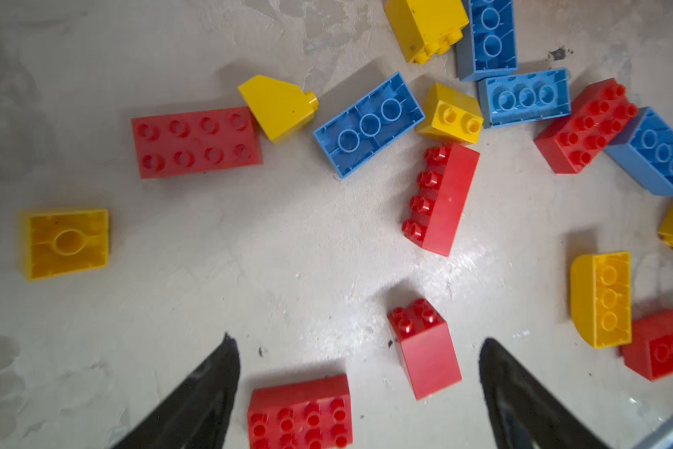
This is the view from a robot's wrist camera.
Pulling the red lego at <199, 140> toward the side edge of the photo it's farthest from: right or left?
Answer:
right
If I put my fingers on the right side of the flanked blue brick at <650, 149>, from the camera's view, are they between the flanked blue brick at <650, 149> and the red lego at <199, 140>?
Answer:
no
